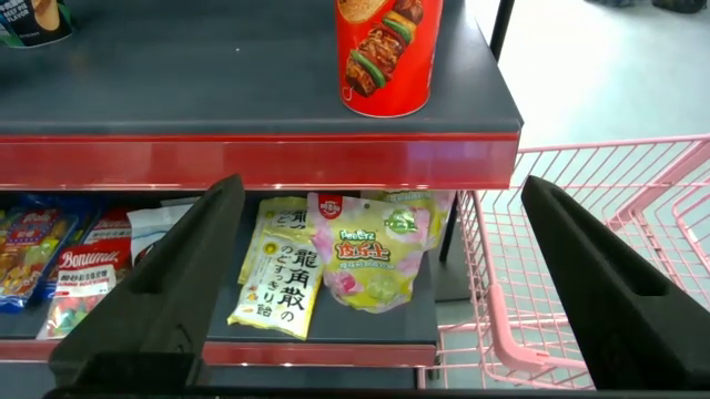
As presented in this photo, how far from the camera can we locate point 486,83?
26.8 centimetres

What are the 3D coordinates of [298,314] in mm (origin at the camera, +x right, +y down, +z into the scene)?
(-78, 176, 573)

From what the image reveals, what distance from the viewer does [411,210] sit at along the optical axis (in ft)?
1.57

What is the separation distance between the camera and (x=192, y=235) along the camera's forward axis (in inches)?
3.70

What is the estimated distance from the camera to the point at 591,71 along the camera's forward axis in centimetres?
208.1

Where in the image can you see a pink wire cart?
[517,324]

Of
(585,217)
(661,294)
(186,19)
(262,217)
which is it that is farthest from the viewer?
(262,217)

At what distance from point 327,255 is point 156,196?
0.43m

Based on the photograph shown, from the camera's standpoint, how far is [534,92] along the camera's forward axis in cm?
198.0

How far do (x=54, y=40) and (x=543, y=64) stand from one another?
7.808 feet

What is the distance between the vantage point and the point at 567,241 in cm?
9.7

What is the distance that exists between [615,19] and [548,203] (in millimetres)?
3142

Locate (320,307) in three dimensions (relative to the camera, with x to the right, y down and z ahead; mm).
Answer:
(-47, 172, 594)

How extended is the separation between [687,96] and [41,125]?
2.65 m

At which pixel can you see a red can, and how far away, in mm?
(387,50), 210 mm

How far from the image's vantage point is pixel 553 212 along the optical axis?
0.342 ft

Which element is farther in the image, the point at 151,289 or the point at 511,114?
the point at 511,114

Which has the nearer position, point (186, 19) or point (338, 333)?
point (186, 19)

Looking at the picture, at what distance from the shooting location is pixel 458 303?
111.1 cm
